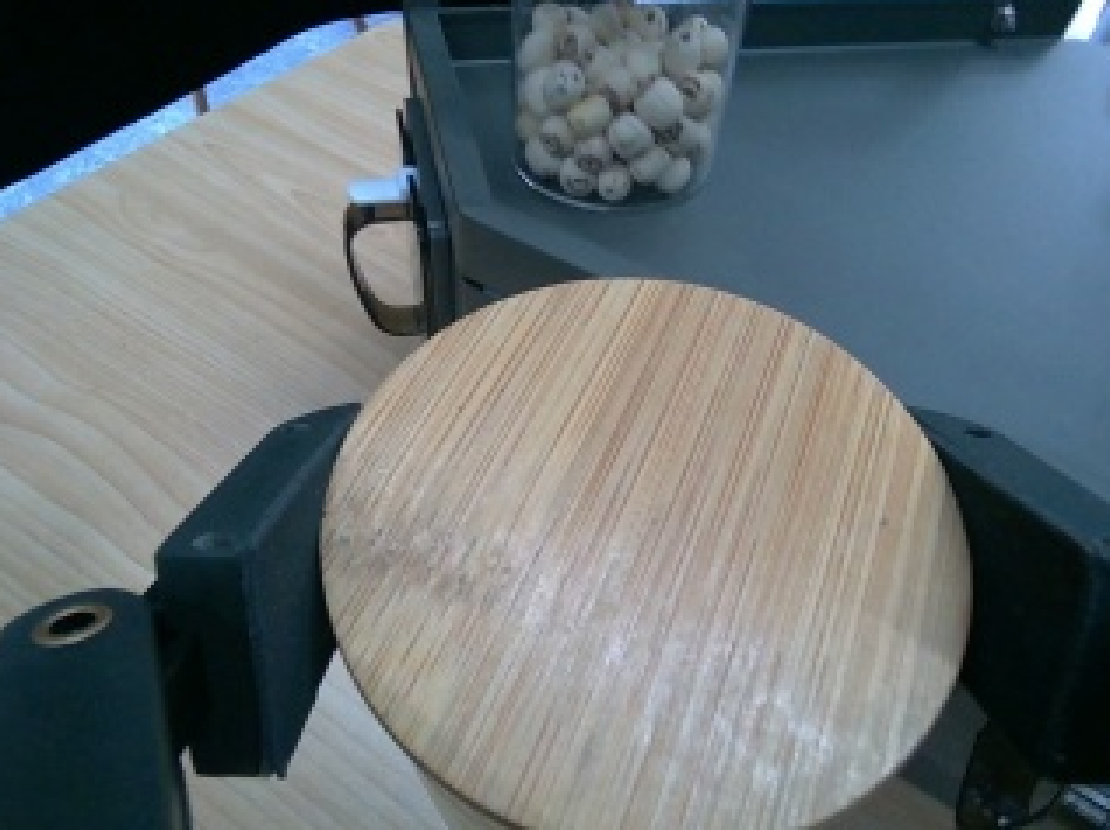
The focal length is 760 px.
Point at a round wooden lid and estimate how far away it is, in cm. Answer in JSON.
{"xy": [646, 555], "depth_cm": 6.6}
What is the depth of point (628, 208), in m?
0.222
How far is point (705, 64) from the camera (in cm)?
19.9
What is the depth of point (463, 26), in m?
0.268
